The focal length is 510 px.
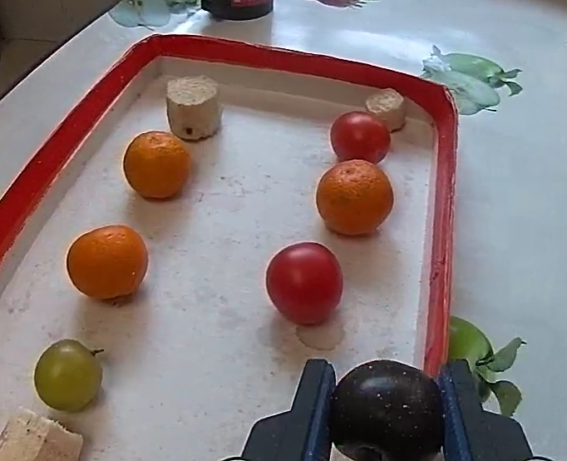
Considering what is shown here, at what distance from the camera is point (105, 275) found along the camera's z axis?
205mm

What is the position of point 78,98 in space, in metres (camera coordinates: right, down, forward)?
(-0.139, -0.086, 0.315)

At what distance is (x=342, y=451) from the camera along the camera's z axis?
0.111 meters

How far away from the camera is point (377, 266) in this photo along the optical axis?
0.240 metres

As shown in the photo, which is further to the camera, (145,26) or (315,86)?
(145,26)

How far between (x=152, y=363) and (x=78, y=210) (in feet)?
0.331

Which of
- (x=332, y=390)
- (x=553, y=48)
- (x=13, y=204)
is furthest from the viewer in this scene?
(x=553, y=48)

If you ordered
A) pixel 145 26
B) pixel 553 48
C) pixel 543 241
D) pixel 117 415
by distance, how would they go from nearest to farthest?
pixel 117 415, pixel 543 241, pixel 145 26, pixel 553 48

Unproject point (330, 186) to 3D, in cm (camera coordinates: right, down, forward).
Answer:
(2.1, -2.0, 23.6)

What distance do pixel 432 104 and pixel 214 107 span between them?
133 mm

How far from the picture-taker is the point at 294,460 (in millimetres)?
84

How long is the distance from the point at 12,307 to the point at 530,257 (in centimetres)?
26.2

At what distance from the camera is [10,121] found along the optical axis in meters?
0.284

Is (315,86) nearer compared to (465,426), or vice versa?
(465,426)

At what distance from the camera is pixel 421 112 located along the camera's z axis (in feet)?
1.018

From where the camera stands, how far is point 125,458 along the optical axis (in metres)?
0.176

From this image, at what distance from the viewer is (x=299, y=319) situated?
208 mm

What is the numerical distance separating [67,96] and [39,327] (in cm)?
16.7

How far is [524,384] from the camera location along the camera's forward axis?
7.86 inches

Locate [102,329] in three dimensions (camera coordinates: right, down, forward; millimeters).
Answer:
(-80, 42, 212)

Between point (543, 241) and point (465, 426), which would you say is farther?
point (543, 241)

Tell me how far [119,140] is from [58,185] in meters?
0.051

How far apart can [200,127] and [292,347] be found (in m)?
0.138
